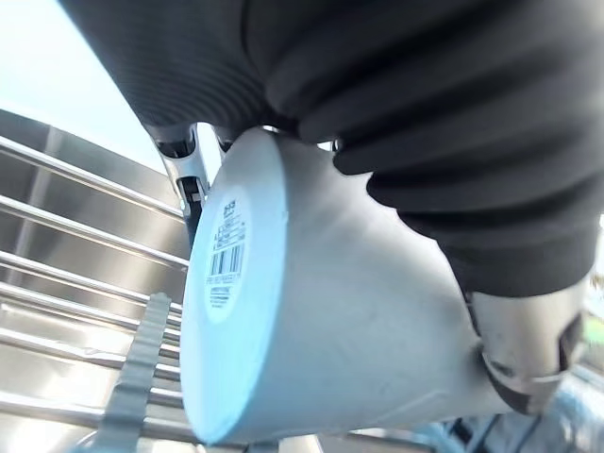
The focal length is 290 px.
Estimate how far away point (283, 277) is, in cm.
6.3
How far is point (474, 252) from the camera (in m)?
0.061
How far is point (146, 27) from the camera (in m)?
0.057
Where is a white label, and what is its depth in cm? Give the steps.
Position in the image: (227, 277)
Edge pixels: (217, 321), (239, 186)
Apparent size = sqrt((239 - 217)^2 + (321 - 186)^2) = 137 px
Actual size ≈ 3.9 cm
Depth = focal length * actual size / apparent size = 290 * 3.9 / 137 = 8.3 cm
